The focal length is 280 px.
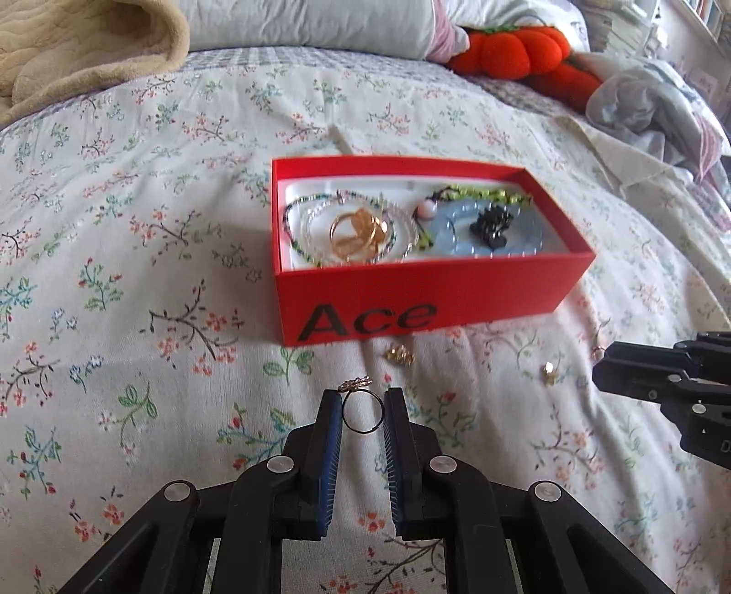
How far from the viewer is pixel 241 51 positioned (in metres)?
0.480

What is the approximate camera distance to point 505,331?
19.3cm

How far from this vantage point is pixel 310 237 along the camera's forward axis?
0.166m

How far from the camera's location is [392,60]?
0.567m

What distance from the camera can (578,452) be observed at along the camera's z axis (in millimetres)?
147

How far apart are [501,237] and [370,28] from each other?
2.075ft

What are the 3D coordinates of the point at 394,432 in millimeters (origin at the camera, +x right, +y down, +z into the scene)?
(8, 35, 90)

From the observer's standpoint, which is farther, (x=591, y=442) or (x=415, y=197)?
(x=415, y=197)

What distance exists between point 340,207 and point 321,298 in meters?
0.071

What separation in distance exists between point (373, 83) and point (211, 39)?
1.378 feet

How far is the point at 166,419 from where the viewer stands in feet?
0.433

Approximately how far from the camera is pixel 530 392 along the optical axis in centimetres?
16.9

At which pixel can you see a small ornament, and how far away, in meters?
[360,409], 0.158 meters

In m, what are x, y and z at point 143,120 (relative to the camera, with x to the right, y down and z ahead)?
(-0.286, -0.239, 0.307)

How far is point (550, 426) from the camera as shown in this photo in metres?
0.157

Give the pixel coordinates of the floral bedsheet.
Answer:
(136, 273)

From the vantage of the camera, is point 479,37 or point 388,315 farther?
point 479,37

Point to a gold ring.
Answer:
(360,230)

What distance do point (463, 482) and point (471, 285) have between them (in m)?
0.108

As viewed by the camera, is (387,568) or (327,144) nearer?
(387,568)

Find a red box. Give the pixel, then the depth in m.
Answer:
(424, 292), 0.157 m
